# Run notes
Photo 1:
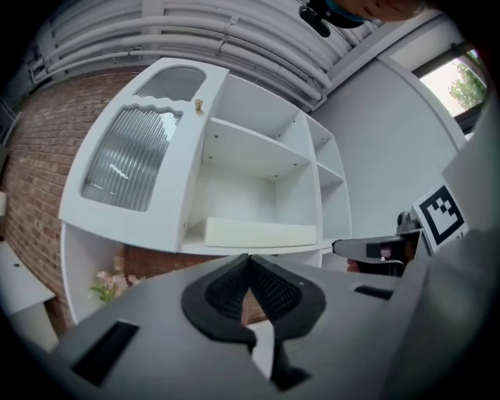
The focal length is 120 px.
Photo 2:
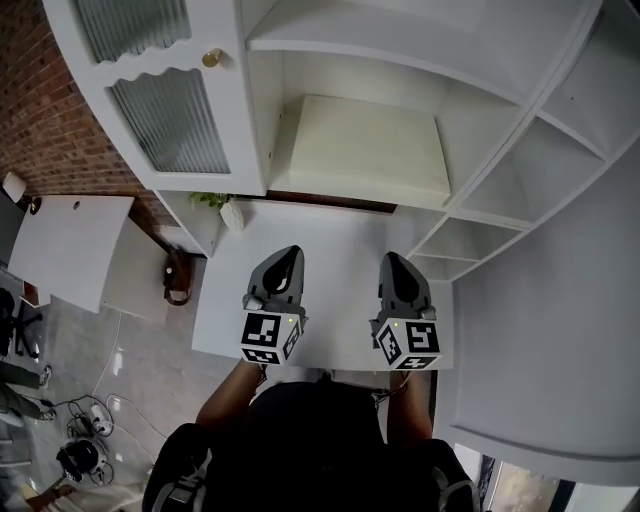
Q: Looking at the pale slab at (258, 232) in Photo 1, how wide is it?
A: About 59 millimeters, judging by the image.
